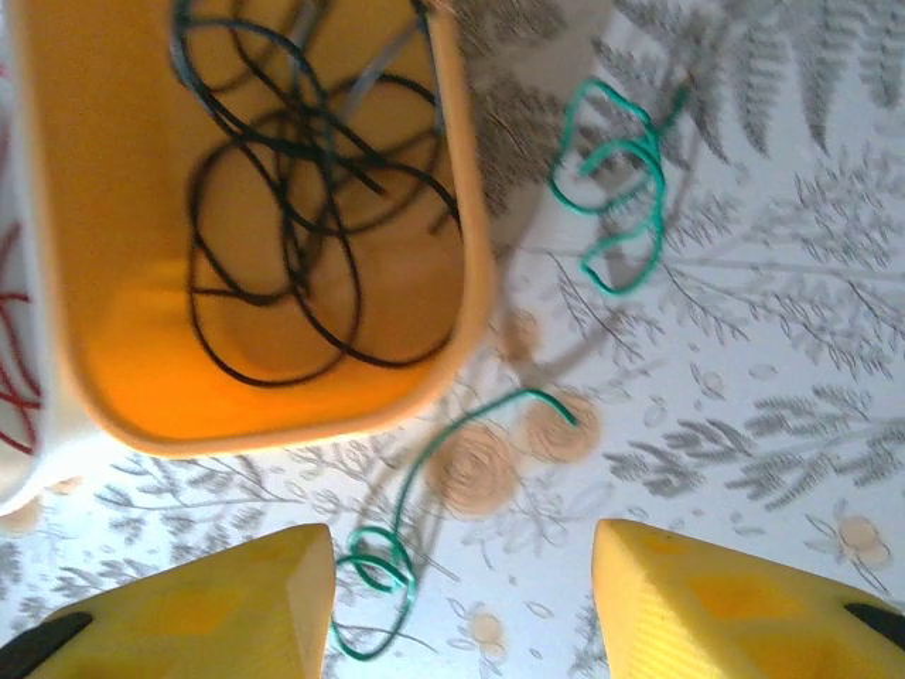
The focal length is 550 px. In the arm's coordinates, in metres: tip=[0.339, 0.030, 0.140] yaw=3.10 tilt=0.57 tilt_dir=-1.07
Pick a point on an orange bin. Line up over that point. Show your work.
Orange bin: at (118, 135)
Spot straight below the gripper: (560, 443)
Error right in the picture ≈ -0.177 m
Error up in the picture ≈ 0.130 m
Picture right, in the arm's axes = (cos(yaw), sin(yaw)) = (cos(3.10), sin(3.10)) = (-0.999, 0.042)
Picture up, in the arm's axes = (-sin(yaw), cos(yaw)) = (-0.042, -0.999)
Move = error right · picture right + error up · picture up = -0.177 · (-0.999, 0.042) + 0.130 · (-0.042, -0.999) = (0.171, -0.137) m
New position = tip + move = (0.339, 0.030) + (0.171, -0.137) = (0.510, -0.107) m
Distance to move = √(0.171² + (-0.137)²) = 0.219 m
Already lined up (within 0.02 m)? 0.219 ≥ 0.02, so no
